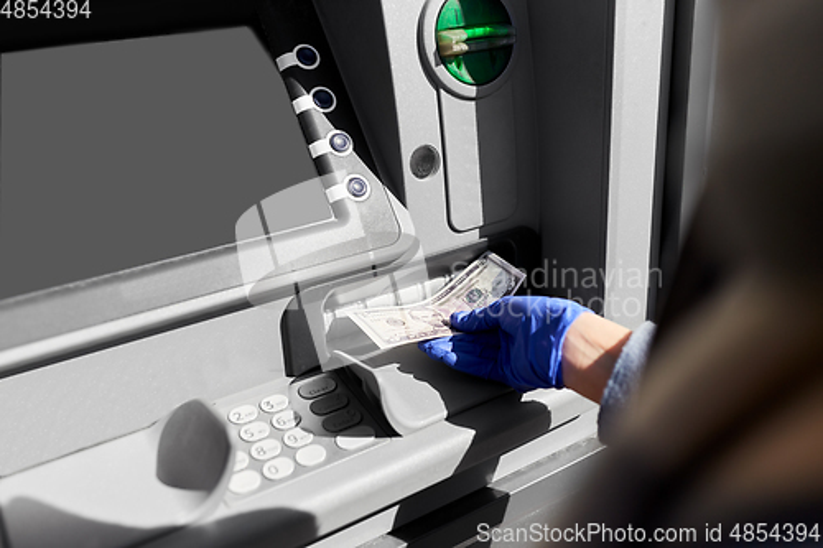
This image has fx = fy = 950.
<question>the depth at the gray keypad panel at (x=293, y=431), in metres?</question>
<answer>~0.774 metres.</answer>
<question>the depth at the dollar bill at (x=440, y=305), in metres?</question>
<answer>~0.893 metres.</answer>
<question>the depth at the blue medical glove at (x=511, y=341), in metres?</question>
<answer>~0.828 metres.</answer>
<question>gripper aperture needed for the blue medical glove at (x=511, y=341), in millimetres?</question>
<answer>~81 millimetres.</answer>
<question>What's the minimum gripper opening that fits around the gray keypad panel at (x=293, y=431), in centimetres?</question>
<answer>~10.9 centimetres.</answer>
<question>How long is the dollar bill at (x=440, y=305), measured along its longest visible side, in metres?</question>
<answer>~0.153 metres.</answer>
